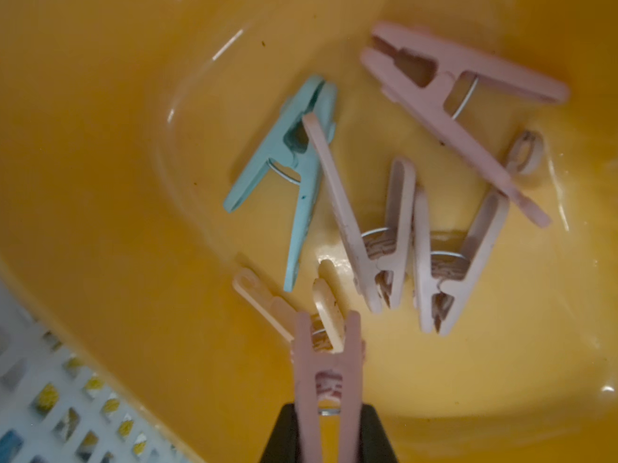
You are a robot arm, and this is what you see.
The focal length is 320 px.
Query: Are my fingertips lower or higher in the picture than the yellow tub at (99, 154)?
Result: lower
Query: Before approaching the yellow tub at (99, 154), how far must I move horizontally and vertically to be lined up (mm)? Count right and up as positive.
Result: (-77, 65)
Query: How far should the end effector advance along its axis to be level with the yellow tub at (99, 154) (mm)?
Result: 40
